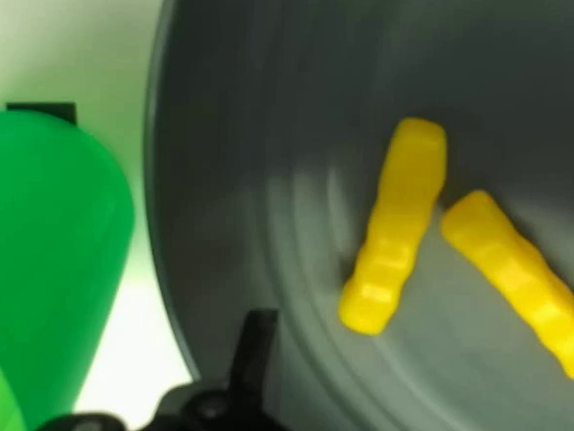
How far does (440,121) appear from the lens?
6.28 inches

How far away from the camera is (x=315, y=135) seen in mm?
164

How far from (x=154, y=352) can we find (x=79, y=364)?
6.5 centimetres

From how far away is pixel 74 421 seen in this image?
109 millimetres

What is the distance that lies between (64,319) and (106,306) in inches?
0.96

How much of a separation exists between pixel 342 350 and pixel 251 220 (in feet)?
0.149

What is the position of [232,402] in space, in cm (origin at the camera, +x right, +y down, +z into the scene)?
(-0.9, 3.0, 11.6)

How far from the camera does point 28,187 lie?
150mm

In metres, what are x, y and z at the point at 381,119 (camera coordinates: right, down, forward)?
(0.021, -0.021, 0.161)

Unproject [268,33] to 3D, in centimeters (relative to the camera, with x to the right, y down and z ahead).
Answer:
(-0.3, -3.7, 14.7)

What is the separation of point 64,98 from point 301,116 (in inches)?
2.34

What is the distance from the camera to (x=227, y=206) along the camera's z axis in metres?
0.166

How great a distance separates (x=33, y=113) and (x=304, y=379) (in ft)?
0.315

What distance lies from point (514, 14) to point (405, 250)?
5.5cm

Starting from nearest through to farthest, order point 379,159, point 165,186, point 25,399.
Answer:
1. point 25,399
2. point 165,186
3. point 379,159

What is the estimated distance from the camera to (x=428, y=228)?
6.76 inches

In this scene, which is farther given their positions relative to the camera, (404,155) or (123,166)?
(123,166)

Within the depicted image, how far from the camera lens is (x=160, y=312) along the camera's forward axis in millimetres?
202

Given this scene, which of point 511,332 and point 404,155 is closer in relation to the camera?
point 404,155

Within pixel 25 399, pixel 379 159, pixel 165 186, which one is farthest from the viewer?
pixel 379 159

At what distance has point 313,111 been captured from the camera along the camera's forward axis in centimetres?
16.1

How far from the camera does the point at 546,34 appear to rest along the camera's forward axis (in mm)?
147

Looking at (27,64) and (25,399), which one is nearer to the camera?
(25,399)
